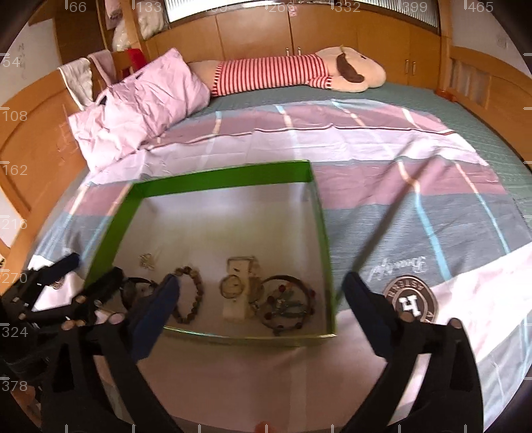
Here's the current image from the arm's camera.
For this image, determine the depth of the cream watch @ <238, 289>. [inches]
Close to 6.6 inches.
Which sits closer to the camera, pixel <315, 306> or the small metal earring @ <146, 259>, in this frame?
The closer one is pixel <315, 306>.
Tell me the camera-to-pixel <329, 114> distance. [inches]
Depth: 20.1 inches.
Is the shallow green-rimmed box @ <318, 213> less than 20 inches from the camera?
yes
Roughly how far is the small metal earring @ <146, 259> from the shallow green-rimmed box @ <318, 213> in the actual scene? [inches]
approx 9.9 inches
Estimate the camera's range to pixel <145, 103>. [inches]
About 21.2 inches from the camera.
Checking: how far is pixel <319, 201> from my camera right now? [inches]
Its depth is about 7.9 inches.
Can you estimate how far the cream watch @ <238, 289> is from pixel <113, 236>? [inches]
My estimate is 8.1 inches.
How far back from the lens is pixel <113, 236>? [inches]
9.3 inches, roughly.
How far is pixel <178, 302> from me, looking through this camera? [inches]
8.7 inches from the camera.
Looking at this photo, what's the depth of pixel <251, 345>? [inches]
Roughly 6.7 inches from the viewpoint.
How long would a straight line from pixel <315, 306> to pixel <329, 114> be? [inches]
Estimated: 20.2 inches.
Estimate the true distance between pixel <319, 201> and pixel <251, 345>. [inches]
It comes to 6.2 inches.
